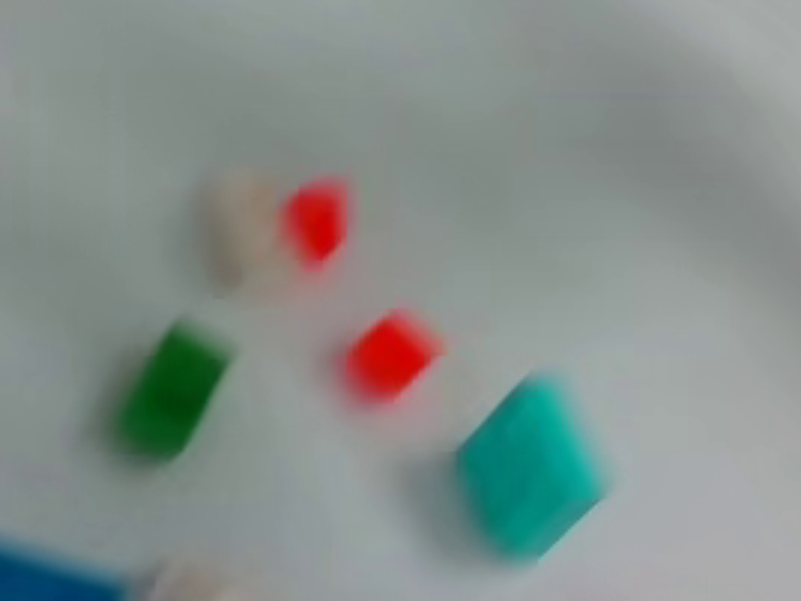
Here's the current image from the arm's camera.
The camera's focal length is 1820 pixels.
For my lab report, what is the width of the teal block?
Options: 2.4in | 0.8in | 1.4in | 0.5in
1.4in
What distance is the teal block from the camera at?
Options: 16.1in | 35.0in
16.1in
